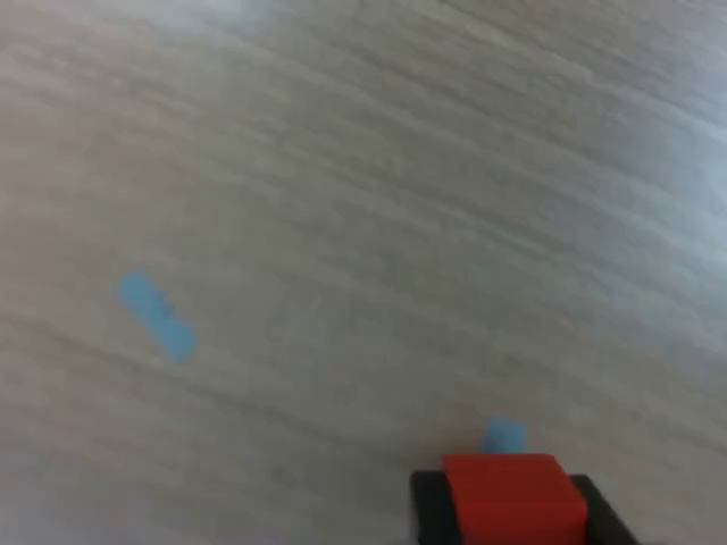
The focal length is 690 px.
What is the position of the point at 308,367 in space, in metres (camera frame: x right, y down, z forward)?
(-0.013, 0.023, 0.172)

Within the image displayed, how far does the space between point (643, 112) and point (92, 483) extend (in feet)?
0.528

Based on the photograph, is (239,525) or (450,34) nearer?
(450,34)

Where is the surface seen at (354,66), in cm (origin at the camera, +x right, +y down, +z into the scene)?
(-0.2, -4.7, 15.8)

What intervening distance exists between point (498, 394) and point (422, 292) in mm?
33

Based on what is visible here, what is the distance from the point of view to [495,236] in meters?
0.168

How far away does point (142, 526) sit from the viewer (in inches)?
7.02

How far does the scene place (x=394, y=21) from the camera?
15.7 cm

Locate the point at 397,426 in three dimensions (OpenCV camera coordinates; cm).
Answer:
(0.9, 3.8, 17.6)

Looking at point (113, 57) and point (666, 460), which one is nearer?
point (113, 57)

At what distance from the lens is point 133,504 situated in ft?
0.581

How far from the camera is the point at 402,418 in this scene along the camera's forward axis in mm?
176

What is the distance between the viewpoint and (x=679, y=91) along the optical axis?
163 mm

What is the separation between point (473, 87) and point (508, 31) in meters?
0.014

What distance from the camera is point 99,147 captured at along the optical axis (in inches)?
6.27

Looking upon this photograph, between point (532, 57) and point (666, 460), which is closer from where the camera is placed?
point (532, 57)

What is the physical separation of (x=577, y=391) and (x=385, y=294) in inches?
2.17

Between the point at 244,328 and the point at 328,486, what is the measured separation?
4.7 cm

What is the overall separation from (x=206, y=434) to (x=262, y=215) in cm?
5.7

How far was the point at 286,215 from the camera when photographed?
0.164 m

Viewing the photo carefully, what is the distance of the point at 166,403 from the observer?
172mm
